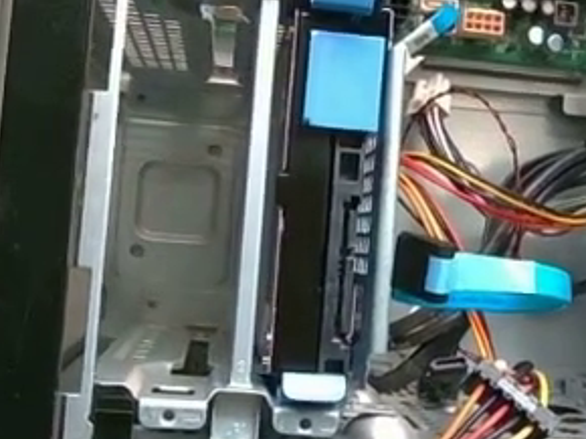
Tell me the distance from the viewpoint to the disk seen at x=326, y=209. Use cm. approx. 22.0 cm
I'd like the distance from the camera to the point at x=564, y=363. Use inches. approx. 15.0 in
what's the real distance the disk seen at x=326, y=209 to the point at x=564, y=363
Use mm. approx. 213 mm
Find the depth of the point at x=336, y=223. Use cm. approx. 22.0 cm
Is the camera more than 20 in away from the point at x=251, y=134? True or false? false
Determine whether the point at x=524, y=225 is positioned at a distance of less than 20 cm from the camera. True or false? false
